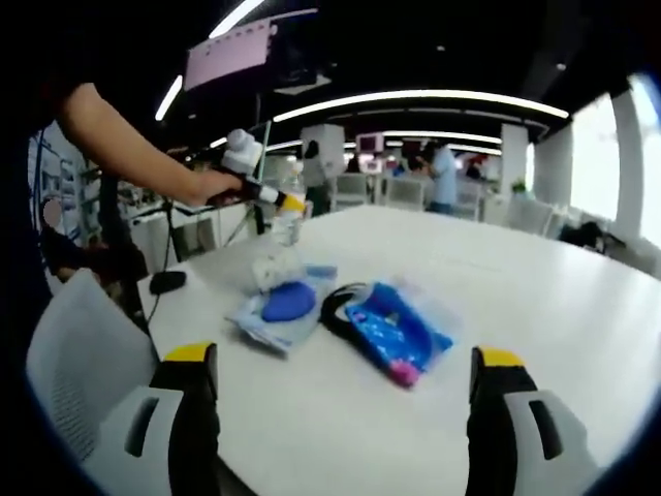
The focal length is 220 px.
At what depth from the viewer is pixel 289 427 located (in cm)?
15.3

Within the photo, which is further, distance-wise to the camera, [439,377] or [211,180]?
[211,180]

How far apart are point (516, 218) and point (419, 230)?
1298 mm

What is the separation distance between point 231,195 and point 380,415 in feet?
1.272

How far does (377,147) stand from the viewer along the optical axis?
3283mm

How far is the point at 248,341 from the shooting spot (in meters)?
0.263

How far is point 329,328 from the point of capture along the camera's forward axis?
11.60 inches

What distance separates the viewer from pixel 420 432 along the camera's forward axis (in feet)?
0.465

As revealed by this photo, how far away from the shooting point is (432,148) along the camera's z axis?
2.341m

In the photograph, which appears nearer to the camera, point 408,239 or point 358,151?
point 408,239

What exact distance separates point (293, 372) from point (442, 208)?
102.90 inches

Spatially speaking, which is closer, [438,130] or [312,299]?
[312,299]

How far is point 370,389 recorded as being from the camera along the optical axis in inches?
7.85

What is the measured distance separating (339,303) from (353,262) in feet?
0.584

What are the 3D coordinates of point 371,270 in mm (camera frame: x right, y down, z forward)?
(67, 40, 466)

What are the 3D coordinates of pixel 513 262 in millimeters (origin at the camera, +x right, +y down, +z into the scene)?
(490, 32, 476)

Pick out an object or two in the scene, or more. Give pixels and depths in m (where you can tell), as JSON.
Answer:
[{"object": "black cable coil", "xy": [336, 302]}, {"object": "blue patterned packet", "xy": [398, 332], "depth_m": 0.248}]

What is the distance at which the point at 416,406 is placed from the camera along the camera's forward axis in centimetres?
17.1
